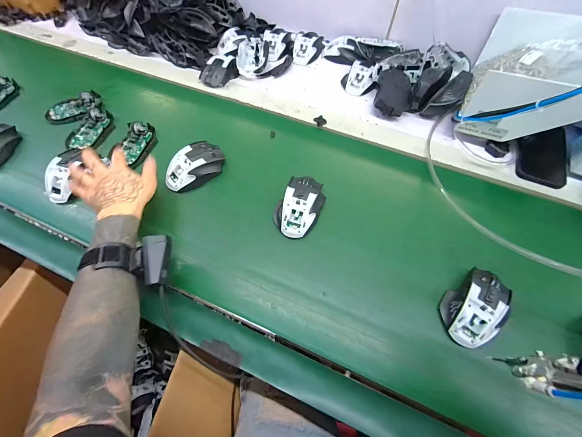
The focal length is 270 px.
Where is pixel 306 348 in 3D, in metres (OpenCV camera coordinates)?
(0.023, 0.186, 0.385)

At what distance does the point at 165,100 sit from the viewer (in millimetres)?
613

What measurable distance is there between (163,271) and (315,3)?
689 millimetres

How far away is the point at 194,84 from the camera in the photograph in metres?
0.625

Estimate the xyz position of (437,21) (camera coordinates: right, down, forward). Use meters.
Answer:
(0.316, -0.424, 0.584)

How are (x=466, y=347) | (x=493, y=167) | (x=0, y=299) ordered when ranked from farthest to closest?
1. (x=0, y=299)
2. (x=493, y=167)
3. (x=466, y=347)

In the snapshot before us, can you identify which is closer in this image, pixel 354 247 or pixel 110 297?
pixel 110 297

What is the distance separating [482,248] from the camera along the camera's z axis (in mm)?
447

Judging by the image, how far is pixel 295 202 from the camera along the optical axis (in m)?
0.450

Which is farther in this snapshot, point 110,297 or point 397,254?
point 397,254

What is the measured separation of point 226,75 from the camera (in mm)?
625

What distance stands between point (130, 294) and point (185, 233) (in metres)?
0.149

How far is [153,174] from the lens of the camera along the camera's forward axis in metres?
0.465

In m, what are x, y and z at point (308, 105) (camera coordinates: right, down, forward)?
(0.039, -0.249, 0.597)

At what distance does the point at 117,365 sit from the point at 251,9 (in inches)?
32.73

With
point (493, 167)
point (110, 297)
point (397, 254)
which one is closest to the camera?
point (110, 297)

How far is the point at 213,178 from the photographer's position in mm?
520

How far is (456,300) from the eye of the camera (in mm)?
389

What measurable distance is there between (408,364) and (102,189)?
1.683 ft

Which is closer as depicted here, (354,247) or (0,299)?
(354,247)

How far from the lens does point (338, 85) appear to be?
2.071 feet

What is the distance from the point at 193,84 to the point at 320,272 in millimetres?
515

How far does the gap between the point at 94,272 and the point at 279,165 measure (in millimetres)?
348
